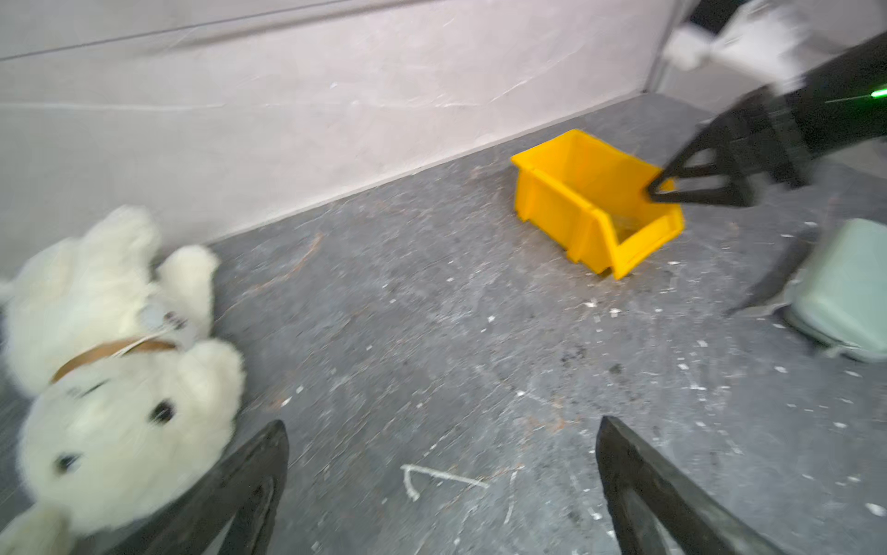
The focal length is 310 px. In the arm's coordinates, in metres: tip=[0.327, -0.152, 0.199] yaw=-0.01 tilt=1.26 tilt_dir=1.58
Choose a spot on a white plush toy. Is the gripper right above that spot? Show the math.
White plush toy: pixel (109, 375)
Where the gripper would land: (459, 536)
Gap right in the image ≈ -0.239 m
Gap up in the image ≈ 0.074 m
Image right, in the arm's axes = (cos(yaw), sin(yaw)) = (cos(-0.01), sin(-0.01)) = (1.000, -0.010)
Image up, in the arm's axes = (-sin(yaw), cos(yaw)) = (0.010, 1.000)
Move = gap right · image right + gap up · image up = -0.239 · (1.000, -0.010) + 0.074 · (0.010, 1.000) = (-0.238, 0.076) m
Goal = tip + move = (0.327, -0.152) + (-0.238, 0.076) = (0.089, -0.076) m
Distance to move = √((-0.238)² + 0.076²) = 0.250 m
Lined up (within 0.02 m)? 0.250 ≥ 0.02, so no
